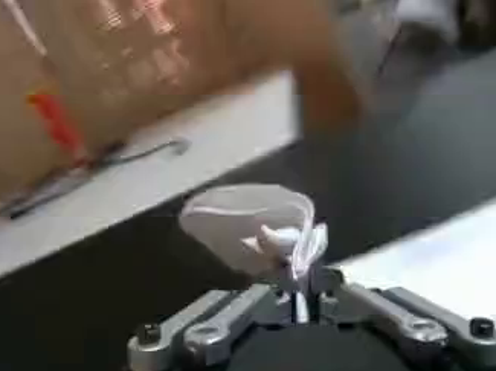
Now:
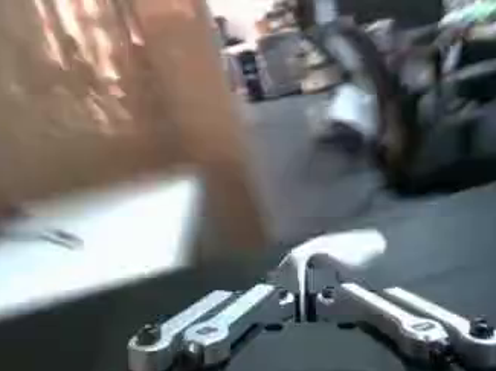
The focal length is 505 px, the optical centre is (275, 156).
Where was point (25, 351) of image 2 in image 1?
[175, 232]
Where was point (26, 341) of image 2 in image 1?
[173, 225]
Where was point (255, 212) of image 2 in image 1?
[356, 99]
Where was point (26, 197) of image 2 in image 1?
[132, 128]
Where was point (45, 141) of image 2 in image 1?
[132, 71]
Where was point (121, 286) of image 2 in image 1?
[250, 165]
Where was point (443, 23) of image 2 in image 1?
out of view
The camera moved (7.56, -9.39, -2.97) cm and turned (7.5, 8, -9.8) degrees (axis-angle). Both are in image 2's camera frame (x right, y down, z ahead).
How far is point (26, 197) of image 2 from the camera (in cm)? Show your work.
Same point in image 1: (132, 128)
Lens distortion: small
With the camera's turn undone = (132, 128) rotated by (-7.5, -8, 9.8) degrees = (54, 163)
Shift in y = 163 - 197 = -34 px
Pixels from centre = 163 - 156 = 7 px
Depth = (focal length × move down - pixels from centre × move ahead) / shift = (505 × (-9.39) - 7 × (-2.97)) / (-34) = (-4741.95 - (-20.79)) / (-34) = -4721.16 / (-34) = 138.9 cm
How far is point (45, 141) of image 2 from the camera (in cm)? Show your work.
Same point in image 1: (132, 71)
Lens distortion: small
With the camera's turn undone = (132, 71) rotated by (-7.5, -8, 9.8) degrees = (67, 105)
Shift in y = 105 - 141 = -36 px
Pixels from centre = 105 - 156 = -51 px
Depth = (focal length × move down - pixels from centre × move ahead) / shift = (505 × (-9.39) - (-51) × (-2.97)) / (-36) = (-4741.95 - 151.47) / (-36) = -4893.42 / (-36) = 135.9 cm
